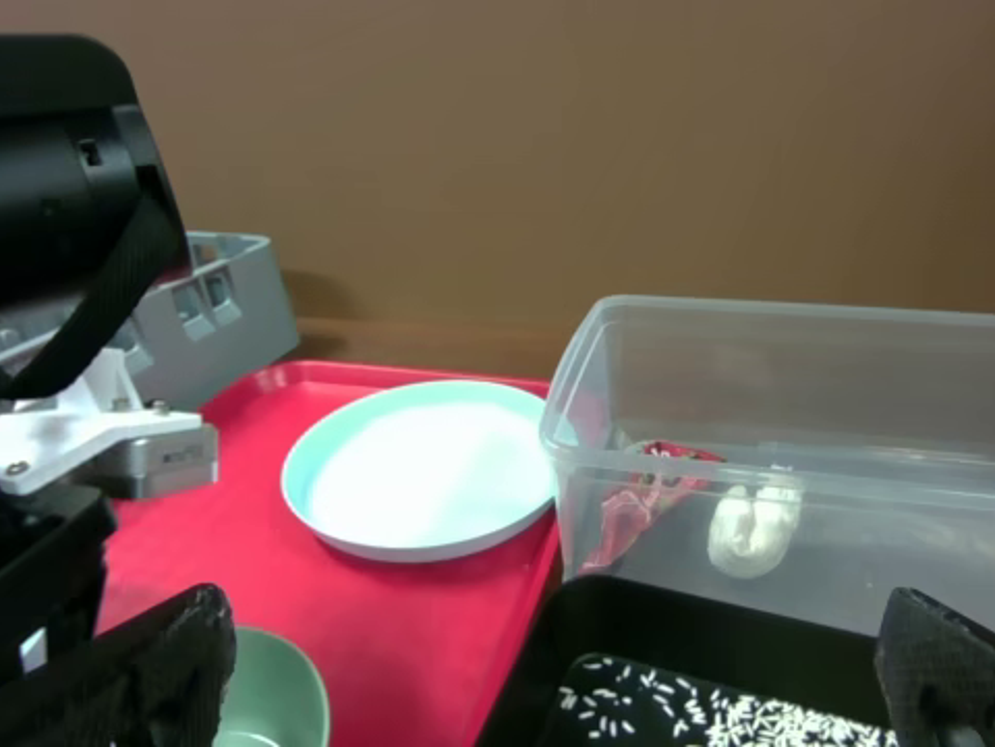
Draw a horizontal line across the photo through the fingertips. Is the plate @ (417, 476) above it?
Yes.
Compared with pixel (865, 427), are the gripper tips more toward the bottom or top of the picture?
The gripper tips are nearer the bottom of the picture than pixel (865, 427).
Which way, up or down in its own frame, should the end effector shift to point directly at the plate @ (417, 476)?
Move the gripper down.
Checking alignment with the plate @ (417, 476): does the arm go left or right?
left
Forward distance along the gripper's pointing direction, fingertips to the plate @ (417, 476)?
About 11.7 inches along the axis.
